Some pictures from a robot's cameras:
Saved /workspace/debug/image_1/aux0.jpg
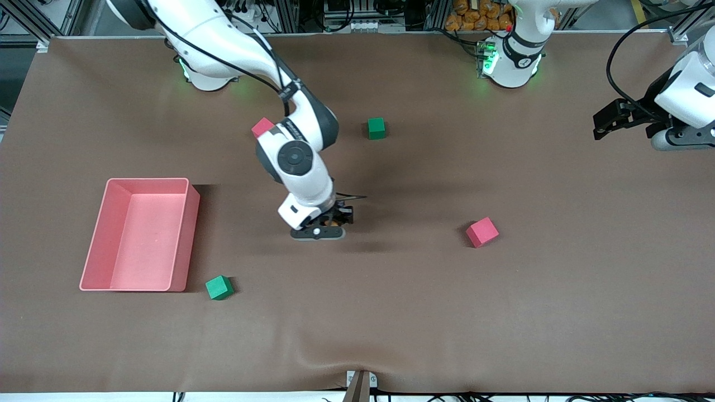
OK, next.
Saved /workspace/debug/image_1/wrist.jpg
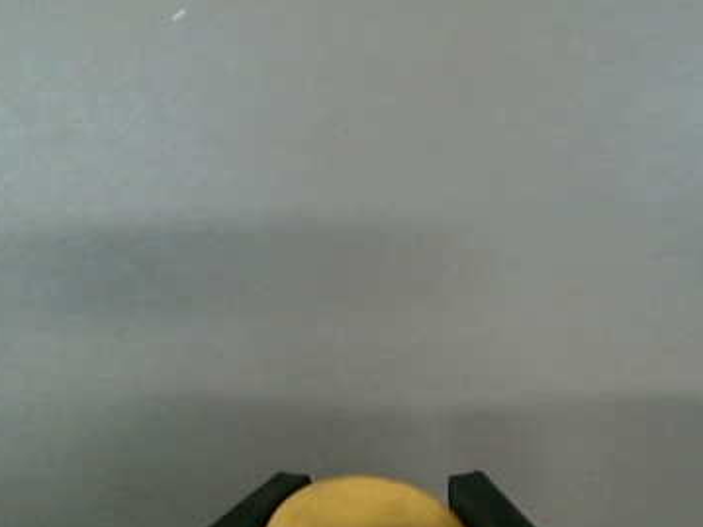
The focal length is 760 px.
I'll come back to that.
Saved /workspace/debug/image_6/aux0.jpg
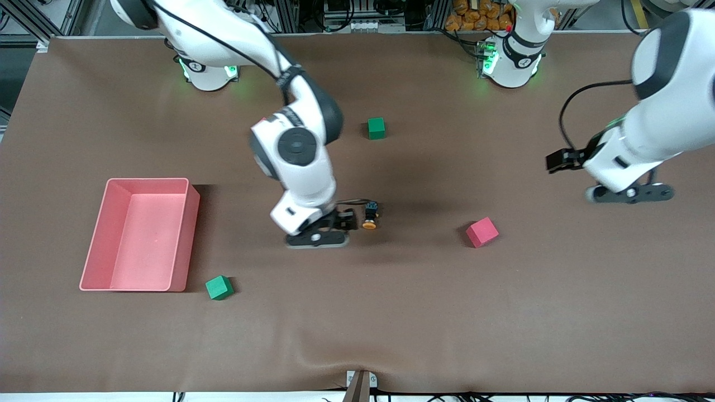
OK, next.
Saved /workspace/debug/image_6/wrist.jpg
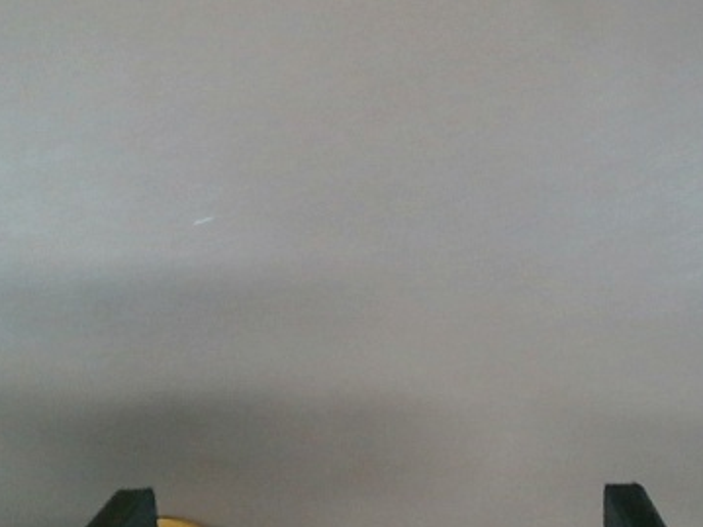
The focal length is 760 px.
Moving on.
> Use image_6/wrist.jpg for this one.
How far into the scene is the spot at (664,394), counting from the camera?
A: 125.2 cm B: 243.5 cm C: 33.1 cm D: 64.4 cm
C: 33.1 cm
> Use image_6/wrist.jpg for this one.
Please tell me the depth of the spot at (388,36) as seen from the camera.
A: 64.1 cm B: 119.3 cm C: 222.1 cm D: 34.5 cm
D: 34.5 cm
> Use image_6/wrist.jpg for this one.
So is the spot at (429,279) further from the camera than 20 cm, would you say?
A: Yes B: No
A: Yes
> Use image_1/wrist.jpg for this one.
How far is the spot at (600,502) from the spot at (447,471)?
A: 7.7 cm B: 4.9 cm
B: 4.9 cm
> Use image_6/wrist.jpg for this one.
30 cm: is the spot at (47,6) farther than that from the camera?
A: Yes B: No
A: Yes
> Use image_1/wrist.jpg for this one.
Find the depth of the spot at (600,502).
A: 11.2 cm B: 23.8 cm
B: 23.8 cm
